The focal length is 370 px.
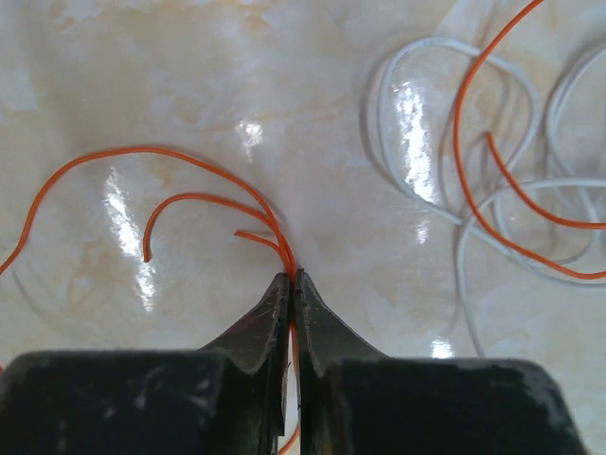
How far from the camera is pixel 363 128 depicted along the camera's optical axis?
135 millimetres

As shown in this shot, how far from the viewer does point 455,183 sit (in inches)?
5.60

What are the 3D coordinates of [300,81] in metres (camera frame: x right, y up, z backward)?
(-0.001, 0.052, -0.130)

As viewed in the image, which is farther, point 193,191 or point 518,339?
point 518,339

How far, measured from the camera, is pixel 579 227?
0.147 m

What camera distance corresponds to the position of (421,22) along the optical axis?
0.125 meters

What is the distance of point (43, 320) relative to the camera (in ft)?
0.516

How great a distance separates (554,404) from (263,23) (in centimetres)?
13.1

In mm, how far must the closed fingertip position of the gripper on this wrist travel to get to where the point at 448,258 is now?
64

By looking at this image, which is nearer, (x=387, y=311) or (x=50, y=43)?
(x=50, y=43)

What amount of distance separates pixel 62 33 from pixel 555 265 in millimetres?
205

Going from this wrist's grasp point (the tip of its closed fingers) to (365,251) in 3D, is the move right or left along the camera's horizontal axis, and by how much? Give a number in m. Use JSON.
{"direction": "right", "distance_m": 0.029}

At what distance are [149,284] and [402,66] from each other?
12.9 centimetres

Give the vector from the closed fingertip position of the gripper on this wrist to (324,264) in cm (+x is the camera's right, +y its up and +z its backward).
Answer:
(1.2, 0.6, -0.3)

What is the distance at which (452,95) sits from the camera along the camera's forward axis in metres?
0.133

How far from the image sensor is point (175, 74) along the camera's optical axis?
0.129m

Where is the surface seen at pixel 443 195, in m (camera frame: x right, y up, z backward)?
(0.055, 0.014, -0.144)

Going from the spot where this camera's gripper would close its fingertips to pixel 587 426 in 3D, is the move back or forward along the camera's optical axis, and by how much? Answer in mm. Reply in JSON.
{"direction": "forward", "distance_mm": 32}

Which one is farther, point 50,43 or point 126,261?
point 126,261

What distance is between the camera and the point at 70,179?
13.9cm

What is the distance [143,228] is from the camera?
0.477 ft

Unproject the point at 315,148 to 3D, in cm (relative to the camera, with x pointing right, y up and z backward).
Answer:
(0.5, 3.0, -13.7)

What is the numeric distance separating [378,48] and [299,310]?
92 millimetres

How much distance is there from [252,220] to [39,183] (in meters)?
0.082

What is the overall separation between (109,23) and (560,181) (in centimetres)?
17.3
